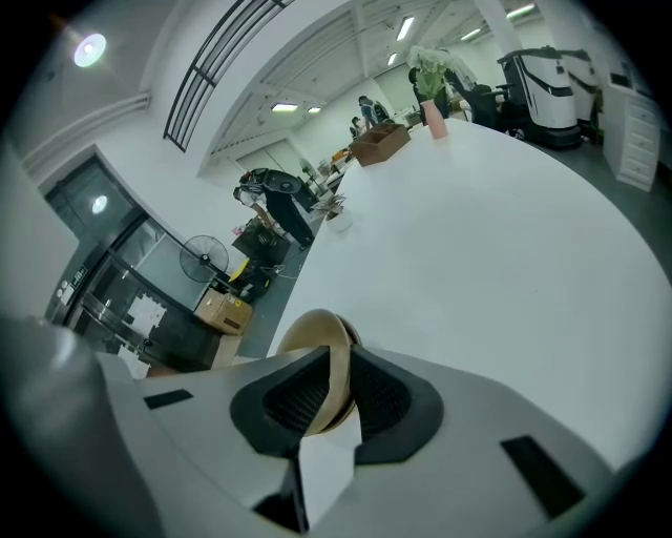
In the real scene, point x=376, y=223 and point x=431, y=289 are separated by 8 inches, point to point.
The z-distance from the camera to point x=376, y=223 is 12 inches.
The real-world distance between point x=194, y=264 and point x=429, y=233 is approximately 124 inches.
The camera depth at point x=261, y=139 is 152 inches.
The range from the camera to point x=303, y=292 is 13 inches.
The estimated depth of point x=431, y=289 from the camera is 7 inches.
Out of point x=194, y=264 and point x=238, y=169, the one further from the camera is point x=238, y=169.
